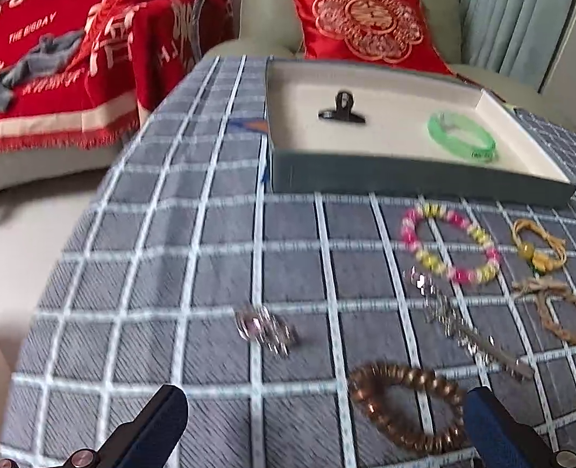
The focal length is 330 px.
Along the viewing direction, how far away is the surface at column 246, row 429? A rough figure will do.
13 cm
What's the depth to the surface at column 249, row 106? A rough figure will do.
33 cm
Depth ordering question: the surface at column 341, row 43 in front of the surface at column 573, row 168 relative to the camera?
no
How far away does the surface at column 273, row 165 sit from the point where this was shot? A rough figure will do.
21 cm
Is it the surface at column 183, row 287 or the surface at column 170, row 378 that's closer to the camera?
the surface at column 170, row 378
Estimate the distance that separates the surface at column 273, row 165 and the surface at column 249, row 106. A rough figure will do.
15 cm
